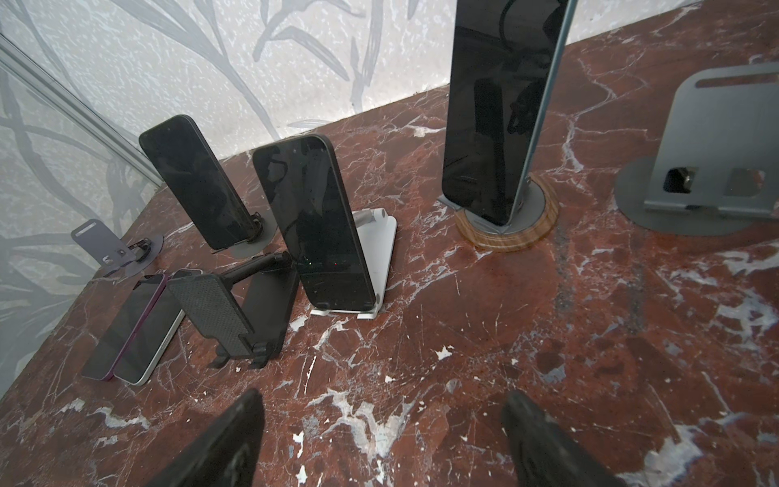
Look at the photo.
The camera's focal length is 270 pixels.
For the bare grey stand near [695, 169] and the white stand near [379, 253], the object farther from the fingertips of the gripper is the bare grey stand.
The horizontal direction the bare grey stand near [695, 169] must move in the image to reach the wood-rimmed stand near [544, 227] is left.
